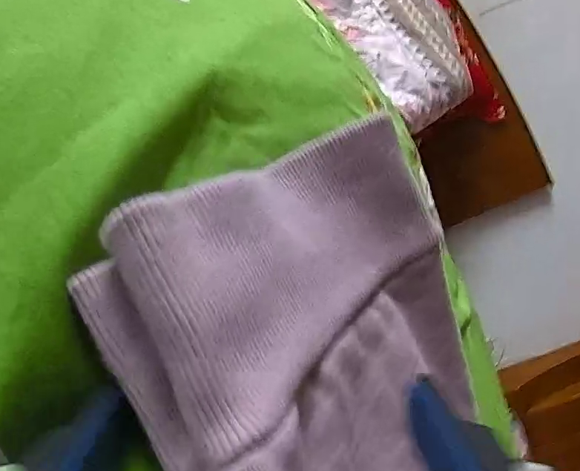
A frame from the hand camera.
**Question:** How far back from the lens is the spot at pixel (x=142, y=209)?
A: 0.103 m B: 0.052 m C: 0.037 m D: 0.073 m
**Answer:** A

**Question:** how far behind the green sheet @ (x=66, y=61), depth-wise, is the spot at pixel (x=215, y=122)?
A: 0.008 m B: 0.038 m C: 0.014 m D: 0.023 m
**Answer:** B

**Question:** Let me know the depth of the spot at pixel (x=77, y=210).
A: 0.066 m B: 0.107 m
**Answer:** B

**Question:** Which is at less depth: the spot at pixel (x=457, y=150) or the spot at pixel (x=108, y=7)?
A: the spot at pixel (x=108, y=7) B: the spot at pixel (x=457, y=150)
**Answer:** A

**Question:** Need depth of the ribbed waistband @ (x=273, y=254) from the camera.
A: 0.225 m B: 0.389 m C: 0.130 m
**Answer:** C

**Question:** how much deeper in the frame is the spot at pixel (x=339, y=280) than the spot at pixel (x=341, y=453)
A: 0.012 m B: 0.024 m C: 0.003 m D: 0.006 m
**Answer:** B

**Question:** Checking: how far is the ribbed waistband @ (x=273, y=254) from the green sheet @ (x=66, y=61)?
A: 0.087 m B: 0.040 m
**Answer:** A

